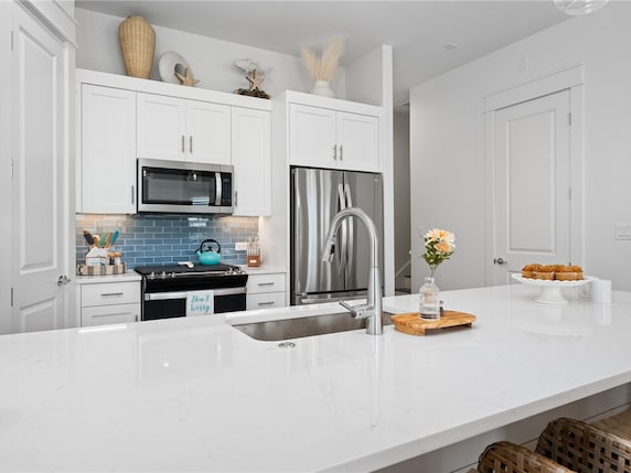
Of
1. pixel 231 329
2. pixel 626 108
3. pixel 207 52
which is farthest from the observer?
pixel 207 52

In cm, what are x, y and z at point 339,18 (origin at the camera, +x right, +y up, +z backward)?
(19, 171, -350)

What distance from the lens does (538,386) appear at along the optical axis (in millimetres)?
940

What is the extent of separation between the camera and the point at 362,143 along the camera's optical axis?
3974 mm

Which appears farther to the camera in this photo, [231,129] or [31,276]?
[231,129]

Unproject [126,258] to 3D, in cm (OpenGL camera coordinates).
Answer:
(-151, -18, -357)

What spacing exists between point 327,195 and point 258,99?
101cm

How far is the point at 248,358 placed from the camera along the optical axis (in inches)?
44.2

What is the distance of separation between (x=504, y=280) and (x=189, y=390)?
3.75 m

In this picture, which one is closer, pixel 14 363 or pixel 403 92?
pixel 14 363

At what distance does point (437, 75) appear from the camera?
15.5 feet

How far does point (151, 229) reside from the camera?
12.0ft

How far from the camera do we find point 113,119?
3.24 m

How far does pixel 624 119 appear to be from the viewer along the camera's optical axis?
10.3ft

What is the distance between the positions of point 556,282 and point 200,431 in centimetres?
171

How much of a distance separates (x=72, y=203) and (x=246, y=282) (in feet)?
4.25

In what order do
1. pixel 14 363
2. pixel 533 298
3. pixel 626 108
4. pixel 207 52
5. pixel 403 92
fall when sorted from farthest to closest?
pixel 403 92, pixel 207 52, pixel 626 108, pixel 533 298, pixel 14 363

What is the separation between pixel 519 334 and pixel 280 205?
2.55 m

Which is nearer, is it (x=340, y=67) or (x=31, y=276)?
(x=31, y=276)

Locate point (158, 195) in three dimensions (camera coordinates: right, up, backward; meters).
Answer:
(-1.18, 0.31, -3.36)

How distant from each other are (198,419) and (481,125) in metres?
4.20

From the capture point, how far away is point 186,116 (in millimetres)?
3478

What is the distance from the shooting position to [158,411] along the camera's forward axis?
79cm
